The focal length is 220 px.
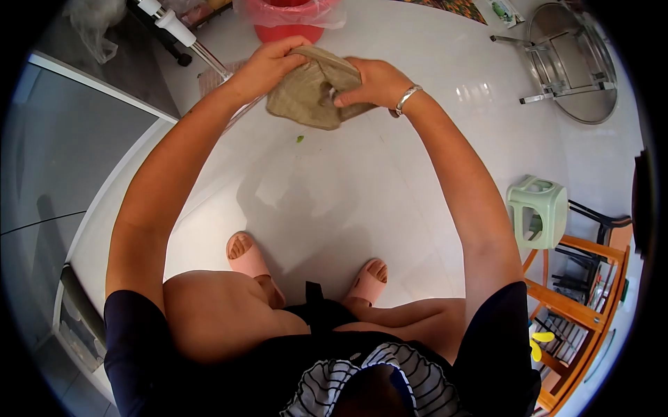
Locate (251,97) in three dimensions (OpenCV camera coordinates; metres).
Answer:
(-0.091, -0.135, 0.235)

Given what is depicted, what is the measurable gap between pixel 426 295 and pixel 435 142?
4.770ft

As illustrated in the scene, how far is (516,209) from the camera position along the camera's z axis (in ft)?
2.11

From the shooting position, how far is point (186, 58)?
438 millimetres

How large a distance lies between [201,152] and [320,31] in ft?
1.69

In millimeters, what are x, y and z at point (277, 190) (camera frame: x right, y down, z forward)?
(-275, -88, 1244)

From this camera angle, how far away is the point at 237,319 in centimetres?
18.7

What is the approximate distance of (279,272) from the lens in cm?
55.8

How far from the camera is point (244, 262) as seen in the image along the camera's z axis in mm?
507

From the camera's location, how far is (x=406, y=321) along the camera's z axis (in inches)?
12.96

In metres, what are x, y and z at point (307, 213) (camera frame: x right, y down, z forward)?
(-0.095, 0.045, 1.209)

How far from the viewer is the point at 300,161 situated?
103.8 centimetres

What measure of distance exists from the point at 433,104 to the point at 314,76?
179mm

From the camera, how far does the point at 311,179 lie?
104.6cm

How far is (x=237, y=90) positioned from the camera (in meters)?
0.22
